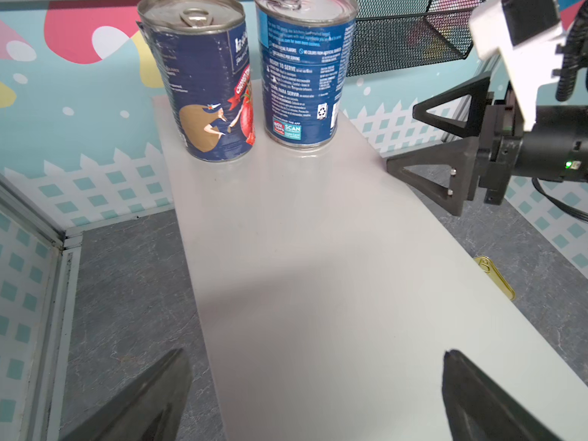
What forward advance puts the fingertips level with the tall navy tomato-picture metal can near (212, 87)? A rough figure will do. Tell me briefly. Roughly 16 centimeters.
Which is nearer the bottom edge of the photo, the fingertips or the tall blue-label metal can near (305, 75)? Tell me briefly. The fingertips are nearer the bottom of the photo than the tall blue-label metal can near (305, 75).
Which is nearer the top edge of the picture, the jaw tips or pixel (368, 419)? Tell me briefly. The jaw tips are nearer the top of the picture than pixel (368, 419).
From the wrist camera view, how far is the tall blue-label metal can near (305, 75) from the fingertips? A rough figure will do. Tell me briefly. I estimate 20 centimeters.
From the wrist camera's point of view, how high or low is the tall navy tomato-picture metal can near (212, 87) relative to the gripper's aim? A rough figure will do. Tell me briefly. Move 9 centimeters up.
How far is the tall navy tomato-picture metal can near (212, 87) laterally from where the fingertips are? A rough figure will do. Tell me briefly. Looks like 8 centimeters to the left.
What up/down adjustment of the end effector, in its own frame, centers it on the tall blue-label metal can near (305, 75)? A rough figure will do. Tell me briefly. You'd move 9 centimeters up.
